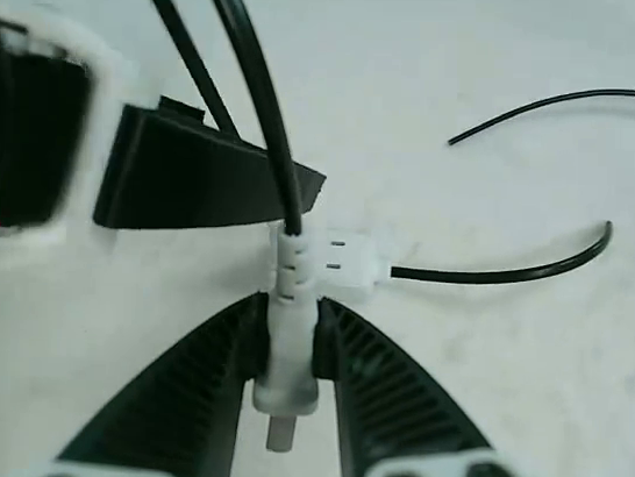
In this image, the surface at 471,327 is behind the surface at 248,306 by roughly 10.7 cm.
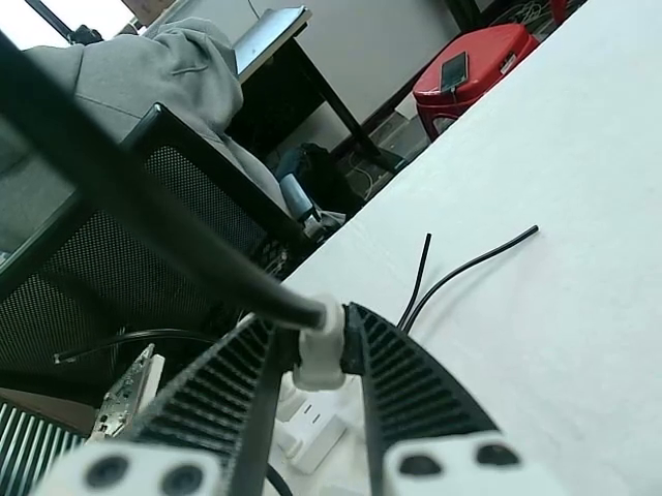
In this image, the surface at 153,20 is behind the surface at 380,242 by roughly 121.4 cm.
